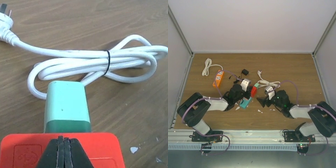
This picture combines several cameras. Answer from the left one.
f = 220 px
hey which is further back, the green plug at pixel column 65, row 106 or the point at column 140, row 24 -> The point at column 140, row 24.
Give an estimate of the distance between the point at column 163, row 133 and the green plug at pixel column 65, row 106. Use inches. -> 5.9 inches.
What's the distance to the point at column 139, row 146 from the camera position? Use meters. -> 0.225 meters.
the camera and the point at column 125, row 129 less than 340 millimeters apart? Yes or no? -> Yes.
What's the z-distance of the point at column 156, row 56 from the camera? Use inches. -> 10.6 inches.
